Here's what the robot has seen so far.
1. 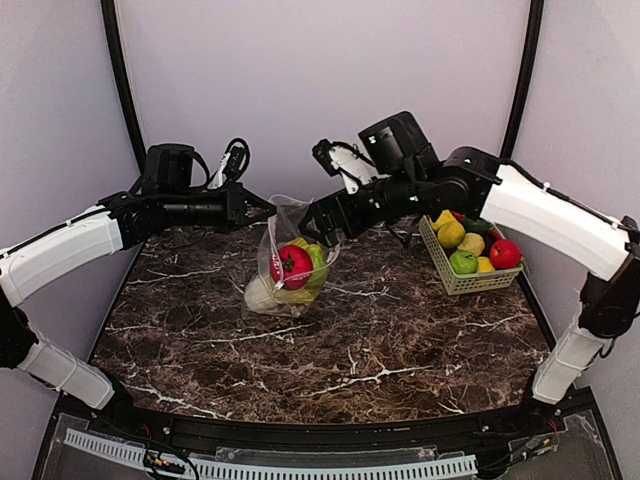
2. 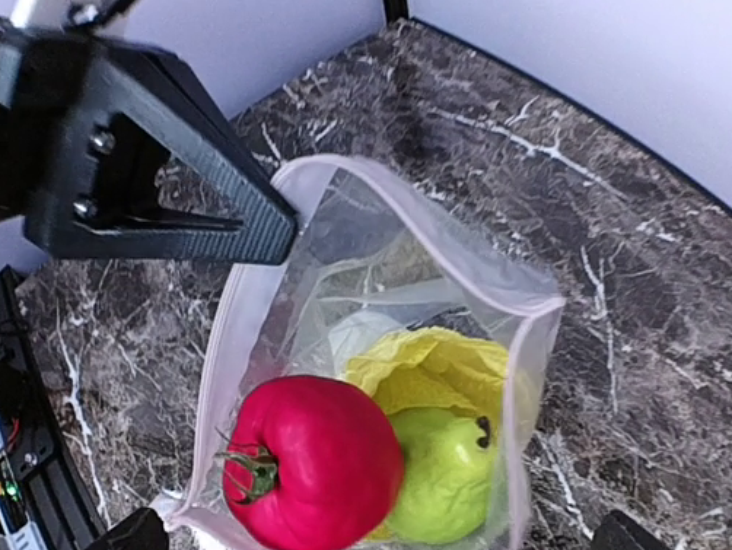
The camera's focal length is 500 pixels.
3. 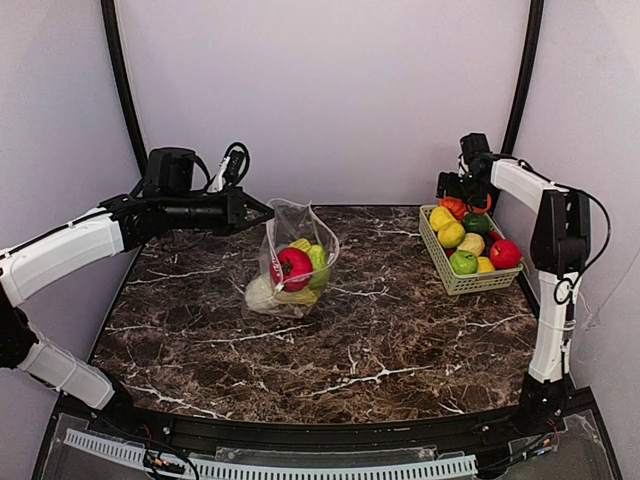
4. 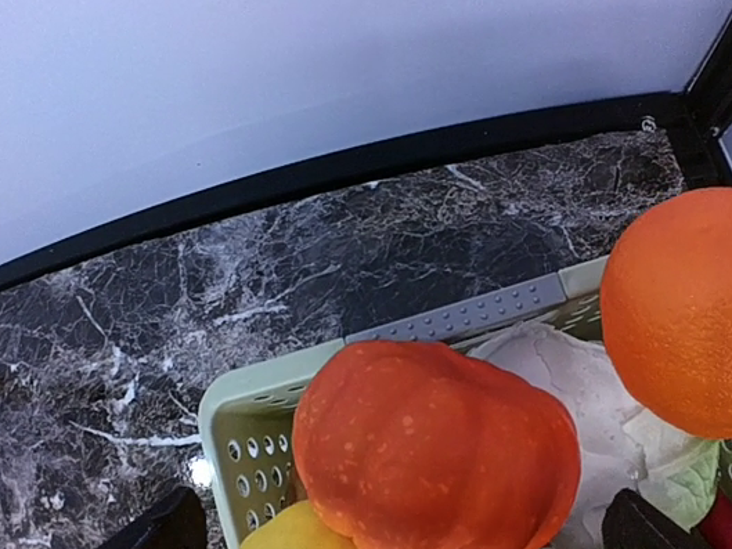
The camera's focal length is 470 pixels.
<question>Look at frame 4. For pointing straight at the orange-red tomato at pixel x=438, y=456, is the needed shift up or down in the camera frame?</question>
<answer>I'd say up.</answer>
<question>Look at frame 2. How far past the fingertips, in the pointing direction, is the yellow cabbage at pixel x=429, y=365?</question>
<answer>15.5 centimeters in the pointing direction.</answer>
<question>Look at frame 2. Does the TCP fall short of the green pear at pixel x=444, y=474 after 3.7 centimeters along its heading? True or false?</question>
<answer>True.</answer>
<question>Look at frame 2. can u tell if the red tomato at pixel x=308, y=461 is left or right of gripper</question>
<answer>I'd say left.</answer>
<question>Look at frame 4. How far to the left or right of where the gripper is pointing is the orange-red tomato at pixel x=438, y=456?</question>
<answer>It comes to 0.7 centimeters right.</answer>
